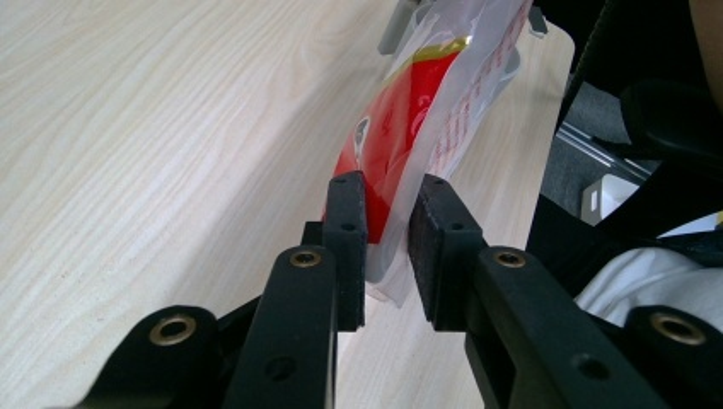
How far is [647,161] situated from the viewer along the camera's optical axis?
1361mm

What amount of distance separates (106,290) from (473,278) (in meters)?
0.243

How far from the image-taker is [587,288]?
0.373 meters

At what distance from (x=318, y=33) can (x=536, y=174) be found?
0.256 metres

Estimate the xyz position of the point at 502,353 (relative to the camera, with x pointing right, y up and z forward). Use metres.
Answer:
(0.028, -0.029, 0.073)

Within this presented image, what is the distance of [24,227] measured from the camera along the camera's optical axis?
236 millimetres

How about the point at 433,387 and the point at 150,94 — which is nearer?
the point at 433,387

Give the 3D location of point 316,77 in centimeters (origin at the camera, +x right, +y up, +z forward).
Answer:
(-4.2, 11.8, 34.4)

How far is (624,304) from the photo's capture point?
33.0 cm

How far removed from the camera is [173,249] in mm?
252

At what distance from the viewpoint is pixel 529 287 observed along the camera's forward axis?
0.067 m

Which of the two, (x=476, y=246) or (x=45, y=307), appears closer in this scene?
(x=476, y=246)

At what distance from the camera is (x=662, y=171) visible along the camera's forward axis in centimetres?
41.4

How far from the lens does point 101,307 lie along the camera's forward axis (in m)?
0.228

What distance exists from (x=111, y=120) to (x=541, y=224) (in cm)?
43.4

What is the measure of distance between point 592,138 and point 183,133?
143.9cm

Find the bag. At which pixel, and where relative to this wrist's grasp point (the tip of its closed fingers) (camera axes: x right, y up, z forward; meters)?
(401, 161), offset (0.001, 0.014, -0.010)

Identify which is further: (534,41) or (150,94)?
(534,41)
